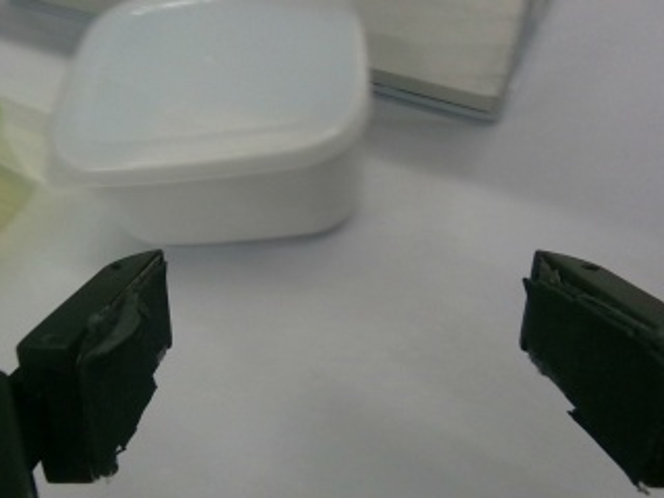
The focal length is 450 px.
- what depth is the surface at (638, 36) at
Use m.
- 0.256 m
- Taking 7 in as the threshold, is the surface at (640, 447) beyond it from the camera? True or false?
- false
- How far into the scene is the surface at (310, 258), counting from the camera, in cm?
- 20.4 cm
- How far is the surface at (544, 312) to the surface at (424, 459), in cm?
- 9.4 cm
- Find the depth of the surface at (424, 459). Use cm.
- 16.0 cm
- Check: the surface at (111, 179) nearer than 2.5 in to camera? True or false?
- false
